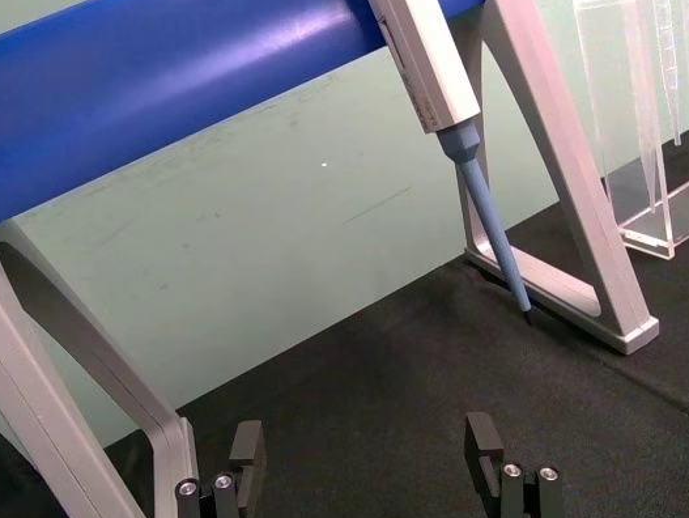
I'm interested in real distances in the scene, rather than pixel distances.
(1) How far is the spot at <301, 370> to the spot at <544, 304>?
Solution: 190 mm
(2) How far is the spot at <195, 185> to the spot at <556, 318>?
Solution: 479 mm
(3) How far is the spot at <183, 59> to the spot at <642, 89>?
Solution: 270 mm
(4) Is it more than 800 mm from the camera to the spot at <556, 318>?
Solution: no
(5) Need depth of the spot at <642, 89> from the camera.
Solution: 310 mm
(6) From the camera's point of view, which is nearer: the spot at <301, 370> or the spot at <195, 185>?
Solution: the spot at <301, 370>
